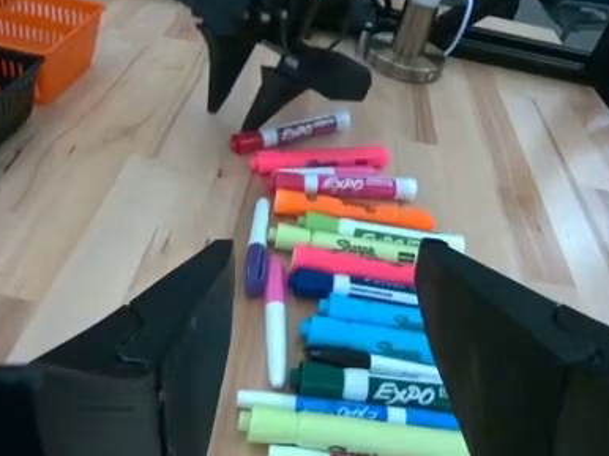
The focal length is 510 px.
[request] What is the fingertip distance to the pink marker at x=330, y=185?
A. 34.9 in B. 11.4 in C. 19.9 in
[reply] B
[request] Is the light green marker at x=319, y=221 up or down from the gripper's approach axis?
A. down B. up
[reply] A
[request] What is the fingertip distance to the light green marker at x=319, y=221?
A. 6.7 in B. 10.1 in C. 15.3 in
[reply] B
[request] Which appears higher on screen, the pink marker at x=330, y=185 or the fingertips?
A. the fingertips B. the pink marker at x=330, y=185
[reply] B
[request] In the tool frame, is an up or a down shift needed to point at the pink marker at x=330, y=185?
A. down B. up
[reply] A
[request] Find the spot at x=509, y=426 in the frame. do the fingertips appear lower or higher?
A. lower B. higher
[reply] B
